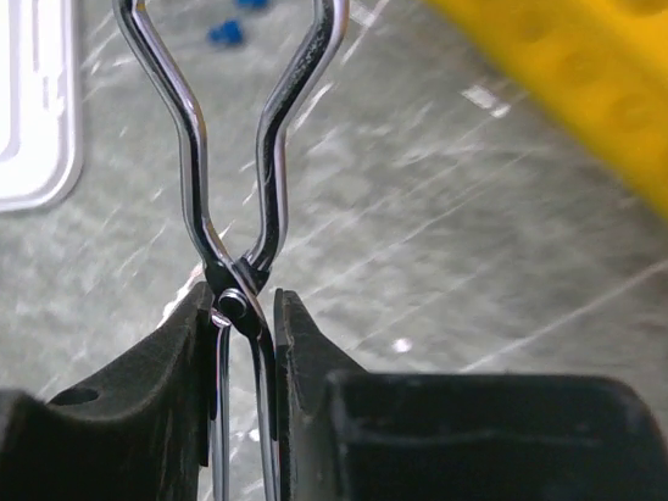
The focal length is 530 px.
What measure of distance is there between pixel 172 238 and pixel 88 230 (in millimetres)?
58

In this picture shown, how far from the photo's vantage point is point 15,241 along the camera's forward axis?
0.323 metres

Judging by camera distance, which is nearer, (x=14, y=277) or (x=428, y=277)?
(x=428, y=277)

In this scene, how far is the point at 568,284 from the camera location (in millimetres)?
278

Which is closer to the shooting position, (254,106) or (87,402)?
(87,402)

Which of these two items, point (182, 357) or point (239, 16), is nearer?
point (182, 357)

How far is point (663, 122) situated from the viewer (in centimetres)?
26.2

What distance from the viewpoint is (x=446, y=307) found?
0.935 feet

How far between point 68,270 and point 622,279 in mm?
309

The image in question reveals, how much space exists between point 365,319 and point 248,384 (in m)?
0.076

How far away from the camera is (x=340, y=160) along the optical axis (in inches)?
11.66

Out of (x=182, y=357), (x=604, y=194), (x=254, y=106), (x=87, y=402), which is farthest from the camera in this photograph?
(x=254, y=106)

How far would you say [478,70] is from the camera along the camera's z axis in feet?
0.946

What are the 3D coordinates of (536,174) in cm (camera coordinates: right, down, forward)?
(10.2, -3.9, 28.2)

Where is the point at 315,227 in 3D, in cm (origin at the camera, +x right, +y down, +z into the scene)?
(-1.1, -1.3, 29.7)

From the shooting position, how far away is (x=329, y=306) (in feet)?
0.962

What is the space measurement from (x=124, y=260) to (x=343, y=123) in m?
0.154

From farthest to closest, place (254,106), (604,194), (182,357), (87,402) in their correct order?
(254,106)
(604,194)
(182,357)
(87,402)

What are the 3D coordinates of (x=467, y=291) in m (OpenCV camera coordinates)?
(0.068, 0.021, 0.284)

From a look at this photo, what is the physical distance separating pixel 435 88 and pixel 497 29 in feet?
0.133

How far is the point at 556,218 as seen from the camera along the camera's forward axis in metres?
0.280

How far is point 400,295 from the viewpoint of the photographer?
289mm

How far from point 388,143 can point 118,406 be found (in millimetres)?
247
